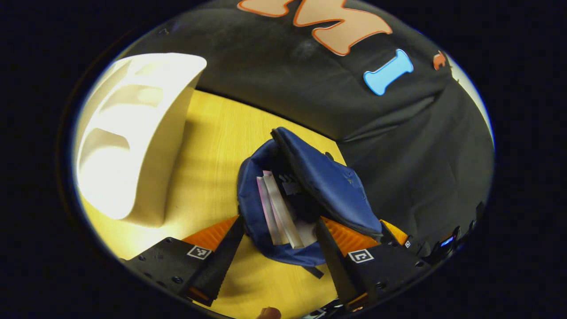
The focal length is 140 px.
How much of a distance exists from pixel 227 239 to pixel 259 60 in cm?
42.3

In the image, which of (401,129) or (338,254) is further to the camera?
(401,129)

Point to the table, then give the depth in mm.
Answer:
[212, 146], 304 mm

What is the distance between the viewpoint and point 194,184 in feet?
0.78

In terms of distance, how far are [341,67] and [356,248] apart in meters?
0.49

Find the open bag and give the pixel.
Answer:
[328,186]

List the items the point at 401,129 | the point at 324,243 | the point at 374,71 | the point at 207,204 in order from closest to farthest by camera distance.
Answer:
the point at 324,243, the point at 207,204, the point at 374,71, the point at 401,129

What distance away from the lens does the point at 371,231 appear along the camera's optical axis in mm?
97

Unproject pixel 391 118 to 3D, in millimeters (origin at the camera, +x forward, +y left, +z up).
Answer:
(539, -546, 256)

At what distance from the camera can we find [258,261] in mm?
211

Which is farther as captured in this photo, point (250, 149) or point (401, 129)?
point (401, 129)

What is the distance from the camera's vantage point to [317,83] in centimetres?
37.9

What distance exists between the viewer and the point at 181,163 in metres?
0.23

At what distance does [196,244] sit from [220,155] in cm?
26.7

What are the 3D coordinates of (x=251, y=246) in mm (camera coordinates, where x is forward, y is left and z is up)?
(222, 63, -182)

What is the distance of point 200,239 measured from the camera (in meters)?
0.08

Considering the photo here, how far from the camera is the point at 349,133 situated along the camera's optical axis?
25.21 inches

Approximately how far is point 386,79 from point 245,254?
28.94 inches

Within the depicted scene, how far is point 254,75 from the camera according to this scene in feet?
1.08
